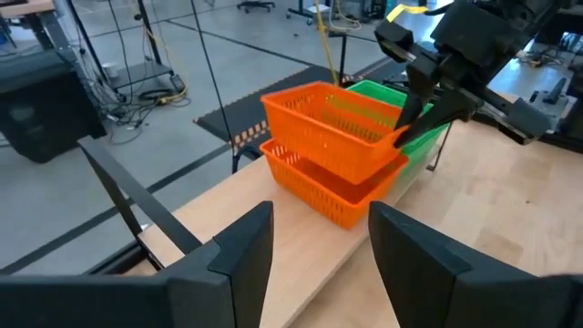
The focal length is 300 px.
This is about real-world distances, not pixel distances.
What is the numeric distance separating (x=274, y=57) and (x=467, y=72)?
3.34m

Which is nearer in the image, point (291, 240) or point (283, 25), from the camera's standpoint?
point (291, 240)

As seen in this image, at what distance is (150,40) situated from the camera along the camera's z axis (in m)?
2.67

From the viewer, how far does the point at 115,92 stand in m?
2.45

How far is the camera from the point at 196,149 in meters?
2.01

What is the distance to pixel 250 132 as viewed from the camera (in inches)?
82.50

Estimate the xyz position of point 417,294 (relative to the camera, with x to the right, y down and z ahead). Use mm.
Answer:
(30, 32, 72)

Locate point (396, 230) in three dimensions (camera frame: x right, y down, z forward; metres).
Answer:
(0.029, 0.018, 0.082)

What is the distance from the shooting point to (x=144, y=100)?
252.6 centimetres

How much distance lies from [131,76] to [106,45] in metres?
1.02

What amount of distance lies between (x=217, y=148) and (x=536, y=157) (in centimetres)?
178.0

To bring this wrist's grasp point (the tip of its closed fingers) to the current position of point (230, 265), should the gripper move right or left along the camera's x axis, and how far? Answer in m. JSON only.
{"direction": "left", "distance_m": 0.023}

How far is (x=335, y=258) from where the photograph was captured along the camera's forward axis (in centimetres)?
32.0

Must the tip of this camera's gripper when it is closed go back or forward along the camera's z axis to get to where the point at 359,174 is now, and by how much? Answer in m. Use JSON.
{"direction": "forward", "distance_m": 0.203}

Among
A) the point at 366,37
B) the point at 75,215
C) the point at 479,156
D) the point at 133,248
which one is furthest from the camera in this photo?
the point at 366,37

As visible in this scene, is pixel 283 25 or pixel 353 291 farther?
pixel 283 25

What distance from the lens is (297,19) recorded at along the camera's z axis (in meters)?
4.52

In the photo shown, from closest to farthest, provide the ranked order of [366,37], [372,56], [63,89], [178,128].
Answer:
[63,89] < [178,128] < [372,56] < [366,37]

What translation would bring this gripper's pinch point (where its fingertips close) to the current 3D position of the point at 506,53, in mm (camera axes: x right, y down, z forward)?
(153, -106, 114)

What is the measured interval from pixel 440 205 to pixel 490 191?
0.09m

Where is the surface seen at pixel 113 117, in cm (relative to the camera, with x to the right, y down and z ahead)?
(-139.7, -37.7, 226.4)

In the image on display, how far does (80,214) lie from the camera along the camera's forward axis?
159.0 cm

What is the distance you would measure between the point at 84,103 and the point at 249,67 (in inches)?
65.02

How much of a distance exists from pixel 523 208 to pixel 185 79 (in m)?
3.01

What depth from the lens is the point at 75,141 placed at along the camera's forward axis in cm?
201.3

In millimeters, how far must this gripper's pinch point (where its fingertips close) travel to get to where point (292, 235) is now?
243

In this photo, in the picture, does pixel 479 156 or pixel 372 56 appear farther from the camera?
pixel 372 56
